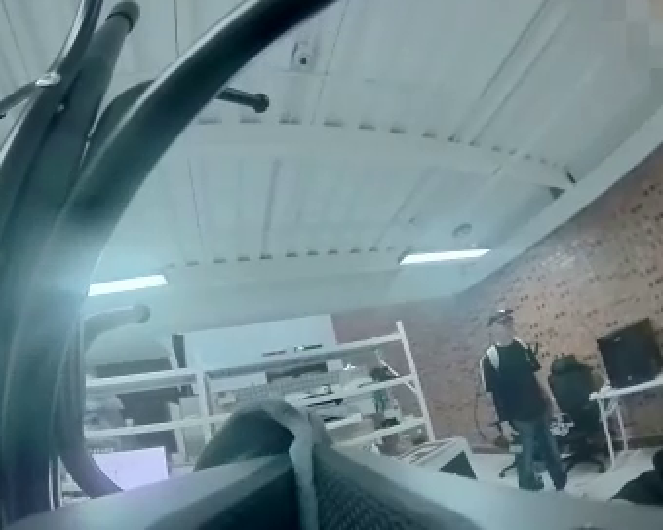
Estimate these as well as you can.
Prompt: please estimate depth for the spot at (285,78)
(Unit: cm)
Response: Depth: 144.5 centimetres.

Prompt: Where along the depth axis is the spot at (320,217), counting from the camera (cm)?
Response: I'd say 261.0 centimetres.

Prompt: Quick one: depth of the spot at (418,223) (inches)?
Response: 121.3 inches, roughly.

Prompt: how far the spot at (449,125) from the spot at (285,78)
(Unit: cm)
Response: Straight line: 122.0 centimetres.

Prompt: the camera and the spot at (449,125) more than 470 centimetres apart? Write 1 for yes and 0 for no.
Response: 0

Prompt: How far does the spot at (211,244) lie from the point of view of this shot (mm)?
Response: Looks like 2516 millimetres.

